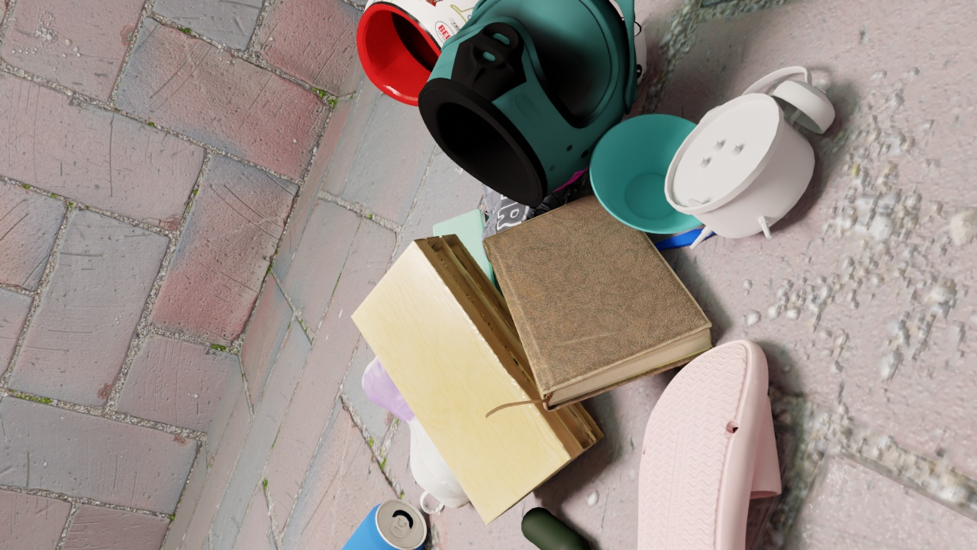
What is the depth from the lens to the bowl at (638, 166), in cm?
63.3
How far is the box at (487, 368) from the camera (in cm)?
68.2
